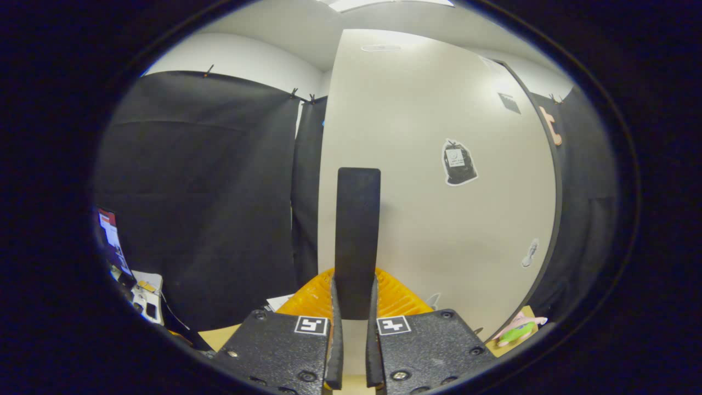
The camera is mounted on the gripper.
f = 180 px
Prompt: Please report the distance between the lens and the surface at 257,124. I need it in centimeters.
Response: The surface at 257,124 sits about 86.5 cm away.

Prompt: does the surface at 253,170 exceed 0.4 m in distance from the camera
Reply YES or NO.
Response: YES

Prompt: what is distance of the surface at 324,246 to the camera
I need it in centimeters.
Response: 16.7 cm or so.

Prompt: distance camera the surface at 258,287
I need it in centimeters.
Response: Approximately 80.0 cm.

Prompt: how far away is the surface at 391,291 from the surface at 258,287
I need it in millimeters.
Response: Somewhere around 1031 mm.

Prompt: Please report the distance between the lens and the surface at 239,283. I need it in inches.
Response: 30.3 in.

